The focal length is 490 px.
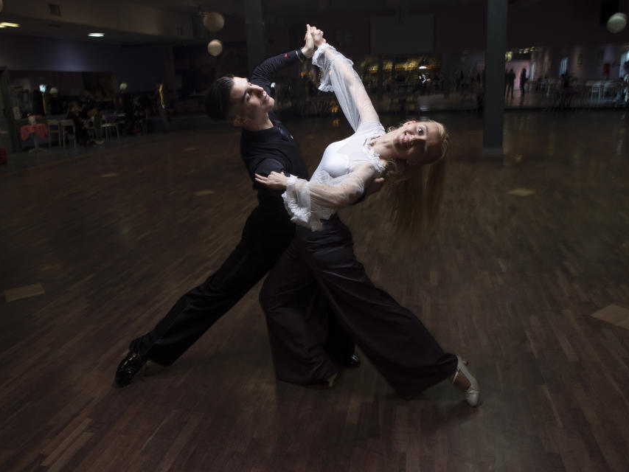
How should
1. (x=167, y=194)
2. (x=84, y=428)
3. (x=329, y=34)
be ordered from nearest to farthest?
(x=84, y=428), (x=167, y=194), (x=329, y=34)

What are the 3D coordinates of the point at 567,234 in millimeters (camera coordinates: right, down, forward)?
(2096, -15, 4006)

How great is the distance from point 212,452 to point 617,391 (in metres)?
1.67

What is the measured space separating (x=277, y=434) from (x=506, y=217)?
3.43 meters

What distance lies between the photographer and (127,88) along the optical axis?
17215mm

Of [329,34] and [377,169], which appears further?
[329,34]

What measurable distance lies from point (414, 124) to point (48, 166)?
948 centimetres

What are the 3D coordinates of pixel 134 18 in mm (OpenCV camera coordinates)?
(-4941, -5974, 13661)

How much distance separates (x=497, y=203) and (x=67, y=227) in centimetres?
446

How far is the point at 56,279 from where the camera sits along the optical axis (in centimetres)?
370

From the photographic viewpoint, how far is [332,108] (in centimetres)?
1789

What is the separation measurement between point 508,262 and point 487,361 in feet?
4.43

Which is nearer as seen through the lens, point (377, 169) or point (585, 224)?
point (377, 169)

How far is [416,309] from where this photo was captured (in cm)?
287

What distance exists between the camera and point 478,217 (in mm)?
4666

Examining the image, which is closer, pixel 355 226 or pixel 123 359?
pixel 123 359

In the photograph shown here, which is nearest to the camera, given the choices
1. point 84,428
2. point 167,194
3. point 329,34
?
point 84,428

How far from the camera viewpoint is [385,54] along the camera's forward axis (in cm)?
1687

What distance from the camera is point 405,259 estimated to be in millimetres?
3686

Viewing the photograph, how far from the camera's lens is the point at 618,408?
75.7 inches

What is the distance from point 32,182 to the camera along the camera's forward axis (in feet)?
25.7

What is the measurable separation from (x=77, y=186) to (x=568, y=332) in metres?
6.86

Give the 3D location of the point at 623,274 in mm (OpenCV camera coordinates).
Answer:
(2027, 254, 3162)
